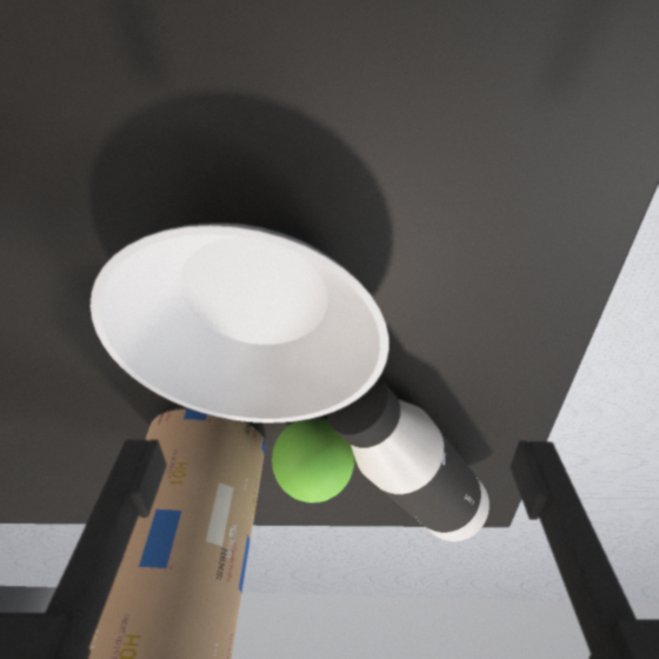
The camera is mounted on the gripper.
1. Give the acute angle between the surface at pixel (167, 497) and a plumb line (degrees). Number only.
0
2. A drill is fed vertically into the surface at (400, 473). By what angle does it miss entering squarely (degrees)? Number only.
23
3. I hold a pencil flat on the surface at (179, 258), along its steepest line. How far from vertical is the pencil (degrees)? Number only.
44
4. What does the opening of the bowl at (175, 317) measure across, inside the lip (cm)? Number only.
10
